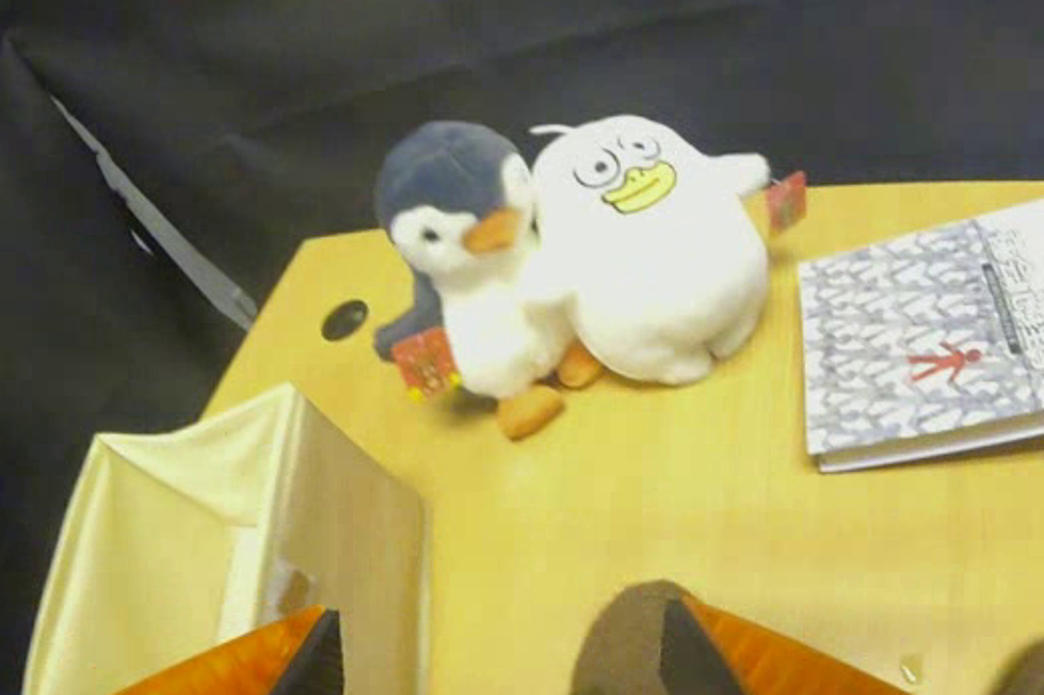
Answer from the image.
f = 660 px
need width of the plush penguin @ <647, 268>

14.4 cm

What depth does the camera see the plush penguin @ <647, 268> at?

38.5 cm

